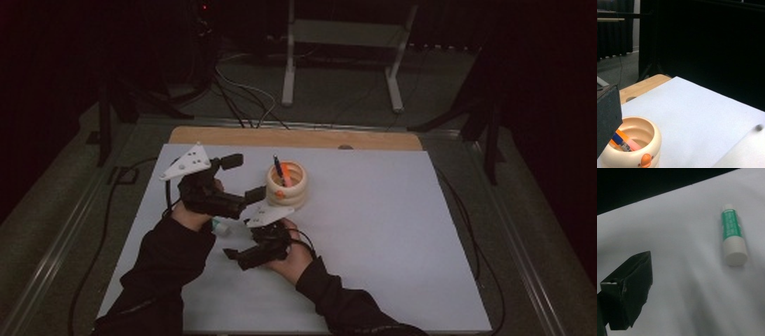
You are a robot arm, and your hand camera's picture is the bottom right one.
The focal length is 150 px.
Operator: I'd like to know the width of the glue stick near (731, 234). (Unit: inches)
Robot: 0.9 inches
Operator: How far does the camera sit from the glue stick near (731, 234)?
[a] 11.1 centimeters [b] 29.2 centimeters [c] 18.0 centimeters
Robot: c
